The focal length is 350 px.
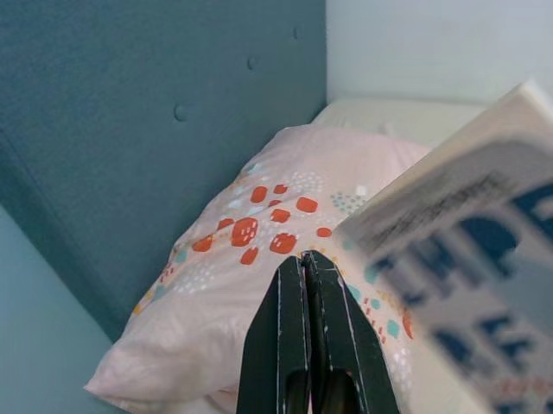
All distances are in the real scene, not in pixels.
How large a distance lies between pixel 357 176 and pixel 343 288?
498 mm

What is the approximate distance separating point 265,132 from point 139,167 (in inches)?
13.84

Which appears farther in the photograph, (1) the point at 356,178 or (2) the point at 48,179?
(1) the point at 356,178

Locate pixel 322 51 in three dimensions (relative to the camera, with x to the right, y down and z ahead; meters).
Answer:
(0.115, -0.414, 0.936)

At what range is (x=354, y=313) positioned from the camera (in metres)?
0.078

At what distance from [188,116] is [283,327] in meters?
0.477

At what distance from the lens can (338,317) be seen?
7.6 centimetres

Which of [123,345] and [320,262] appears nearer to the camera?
[320,262]

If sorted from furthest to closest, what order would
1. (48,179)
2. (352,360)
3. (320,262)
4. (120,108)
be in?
(120,108) > (48,179) > (320,262) > (352,360)

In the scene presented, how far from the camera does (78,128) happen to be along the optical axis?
359 millimetres

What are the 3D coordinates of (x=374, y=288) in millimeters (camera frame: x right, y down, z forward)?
(112, 97, 415)

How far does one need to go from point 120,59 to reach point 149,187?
0.520 feet

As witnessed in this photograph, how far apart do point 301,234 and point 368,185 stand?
0.159 metres

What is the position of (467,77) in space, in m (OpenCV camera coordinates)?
(0.481, -0.331, 0.894)

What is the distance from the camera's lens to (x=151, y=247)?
0.492m

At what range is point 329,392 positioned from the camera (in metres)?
0.067

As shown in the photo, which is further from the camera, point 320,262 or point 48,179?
point 48,179

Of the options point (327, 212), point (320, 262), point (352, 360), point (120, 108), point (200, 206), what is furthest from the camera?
point (200, 206)

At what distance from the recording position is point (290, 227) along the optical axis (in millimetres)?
469

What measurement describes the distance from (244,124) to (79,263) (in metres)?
0.373

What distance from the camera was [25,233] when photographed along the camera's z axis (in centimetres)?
41.1

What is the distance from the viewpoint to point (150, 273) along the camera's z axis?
0.502 metres

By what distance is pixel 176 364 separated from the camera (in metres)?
0.397
